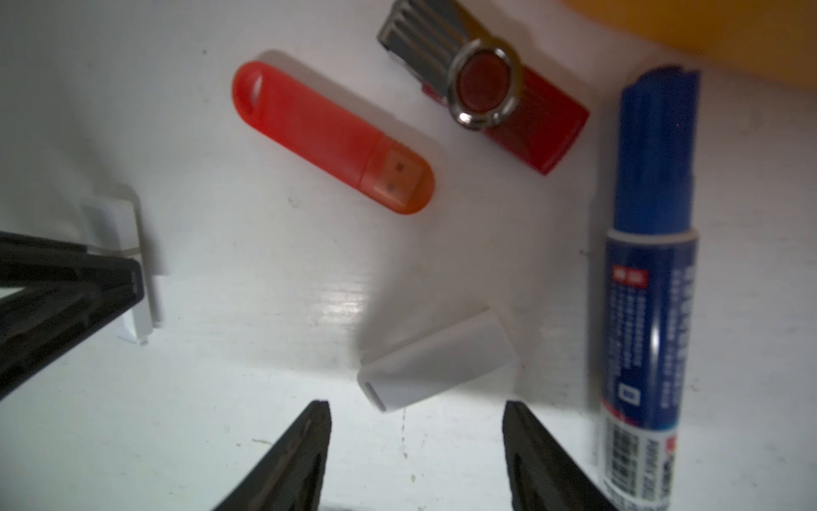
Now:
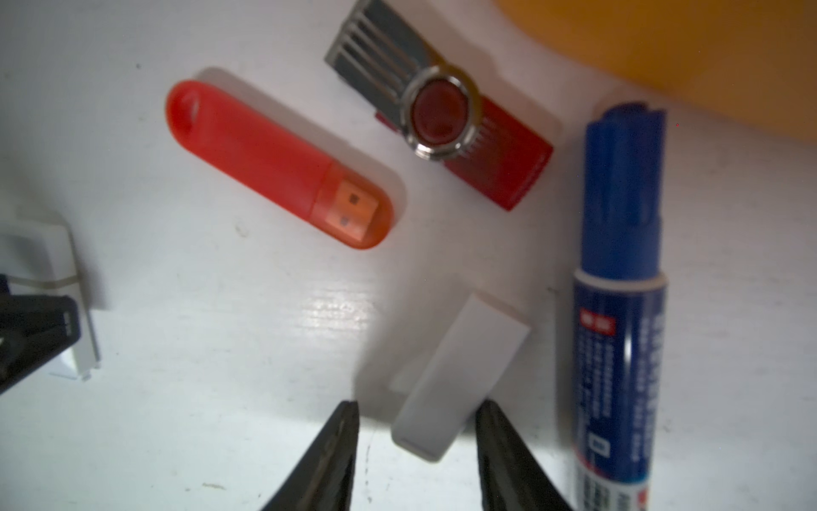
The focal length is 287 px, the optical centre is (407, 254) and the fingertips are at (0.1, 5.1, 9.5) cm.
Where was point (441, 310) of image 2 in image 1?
[478, 272]
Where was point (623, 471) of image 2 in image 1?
[652, 418]
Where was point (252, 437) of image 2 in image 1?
[297, 396]
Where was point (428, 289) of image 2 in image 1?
[466, 253]
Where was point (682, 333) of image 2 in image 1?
[711, 293]
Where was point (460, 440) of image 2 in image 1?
[492, 398]
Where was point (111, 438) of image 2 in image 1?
[169, 397]
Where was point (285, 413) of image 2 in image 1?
[329, 372]
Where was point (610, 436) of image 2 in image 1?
[641, 384]
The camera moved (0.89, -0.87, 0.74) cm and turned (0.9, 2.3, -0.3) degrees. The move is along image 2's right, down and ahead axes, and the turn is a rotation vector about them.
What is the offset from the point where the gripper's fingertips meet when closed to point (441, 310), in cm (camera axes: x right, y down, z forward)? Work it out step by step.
In image 1: (478, 272)
Lens distortion: small, but non-square pixels can throw off triangulation
Estimated depth ≈ 9.1 cm
Right of the camera ≈ 1.1 cm
Down from the camera ≈ 1.6 cm
Offset = (right, down, depth) − fingertips = (1.1, 1.6, 9.1) − (0.1, 5.1, 9.5) = (1.0, -3.5, -0.4) cm
Between the fingers? no
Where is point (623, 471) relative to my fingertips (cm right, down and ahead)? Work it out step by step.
In image 1: (652, 418)
Lens distortion: small
Without the rotation = (652, 418) rotated by (-0.9, -2.3, 0.3) degrees = (634, 420)
Shift in y = 420 − 471 = -51 px
Pixels from centre = 420 − 254 = 166 px
Depth = (focal length × move down − pixels from centre × move ahead) / shift = (287 × (-0.87) − 166 × 0.74) / (-51) = (-249.69 − 122.84) / (-51) = -372.53 / (-51) = 7.3 cm
Right of the camera ≈ 5.5 cm
Down from the camera ≈ 5.2 cm
Offset = (right, down, depth) − fingertips = (5.5, 5.2, 7.3) − (0.1, 5.1, 9.5) = (5.4, 0.1, -2.2) cm
Between the fingers? no
